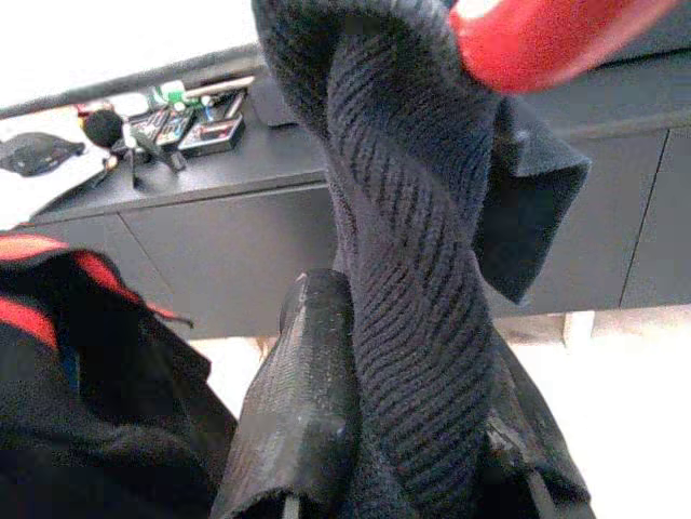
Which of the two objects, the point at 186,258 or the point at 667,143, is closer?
the point at 667,143

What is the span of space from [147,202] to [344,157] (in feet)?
2.212

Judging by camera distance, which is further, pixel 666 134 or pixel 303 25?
pixel 666 134

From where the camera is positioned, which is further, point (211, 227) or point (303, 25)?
point (211, 227)

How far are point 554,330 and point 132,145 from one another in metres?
0.916

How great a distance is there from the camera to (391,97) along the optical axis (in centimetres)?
5.6

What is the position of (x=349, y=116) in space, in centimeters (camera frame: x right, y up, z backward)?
(0.0, 1.9, -5.7)

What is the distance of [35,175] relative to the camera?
736 millimetres

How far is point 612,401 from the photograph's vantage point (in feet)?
2.741

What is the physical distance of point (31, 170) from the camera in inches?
28.95

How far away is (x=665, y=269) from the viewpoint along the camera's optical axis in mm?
653

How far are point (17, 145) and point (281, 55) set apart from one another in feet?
3.055

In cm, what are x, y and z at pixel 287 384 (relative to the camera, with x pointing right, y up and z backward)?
(-0.8, -1.6, -5.8)

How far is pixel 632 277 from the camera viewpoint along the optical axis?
66.9 centimetres

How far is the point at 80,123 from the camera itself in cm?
83.9

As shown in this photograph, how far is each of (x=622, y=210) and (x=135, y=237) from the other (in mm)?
721

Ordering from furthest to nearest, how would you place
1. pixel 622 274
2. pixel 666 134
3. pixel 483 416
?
pixel 622 274 > pixel 666 134 > pixel 483 416

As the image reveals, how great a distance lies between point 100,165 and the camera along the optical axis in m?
0.750

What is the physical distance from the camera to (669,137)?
505 mm

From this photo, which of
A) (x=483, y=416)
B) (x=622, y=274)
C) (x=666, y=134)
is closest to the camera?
(x=483, y=416)

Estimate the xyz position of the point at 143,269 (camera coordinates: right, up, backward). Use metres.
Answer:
(-0.356, -0.015, -0.761)

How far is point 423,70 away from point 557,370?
98.0 cm

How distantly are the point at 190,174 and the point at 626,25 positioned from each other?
2.257 feet
